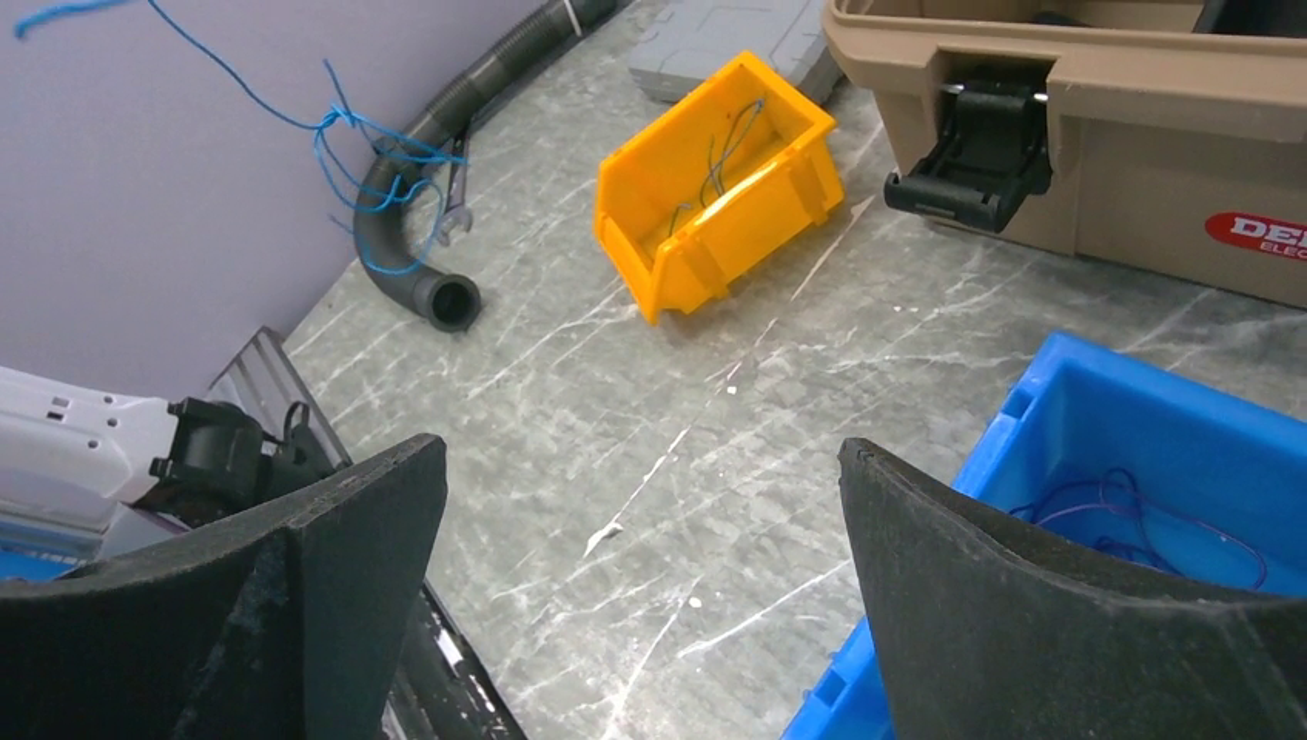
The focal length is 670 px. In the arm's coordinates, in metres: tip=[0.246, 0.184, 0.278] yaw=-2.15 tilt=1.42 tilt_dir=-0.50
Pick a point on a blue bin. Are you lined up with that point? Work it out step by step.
Blue bin: at (1101, 412)
Spot straight below the gripper: (877, 633)
Error right in the image ≈ 0.120 m
Error up in the image ≈ 0.067 m
Image right, in the arm's axes = (cos(yaw), sin(yaw)) = (cos(-2.15), sin(-2.15)) = (-0.547, -0.837)
Image up, in the arm's axes = (-sin(yaw), cos(yaw)) = (0.837, -0.547)
Move = error right · image right + error up · image up = 0.120 · (-0.547, -0.837) + 0.067 · (0.837, -0.547) = (-0.010, -0.137) m
Goal = tip + move = (0.246, 0.184) + (-0.010, -0.137) = (0.236, 0.047) m
Length of the move = √((-0.010)² + (-0.137)²) = 0.137 m
Lined up (within 0.02 m)? 0.137 ≥ 0.02, so no
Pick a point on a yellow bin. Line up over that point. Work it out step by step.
Yellow bin: at (742, 207)
Spot straight below the gripper: (877, 633)
Error right in the image ≈ -0.036 m
Error up in the image ≈ 0.260 m
Image right, in the arm's axes = (cos(yaw), sin(yaw)) = (cos(-2.15), sin(-2.15)) = (-0.547, -0.837)
Image up, in the arm's axes = (-sin(yaw), cos(yaw)) = (0.837, -0.547)
Move = error right · image right + error up · image up = -0.036 · (-0.547, -0.837) + 0.260 · (0.837, -0.547) = (0.237, -0.112) m
Goal = tip + move = (0.246, 0.184) + (0.237, -0.112) = (0.483, 0.072) m
Length of the move = √(0.237² + (-0.112)²) = 0.262 m
Lined up before moving (within 0.02 m)? 0.262 ≥ 0.02, so no
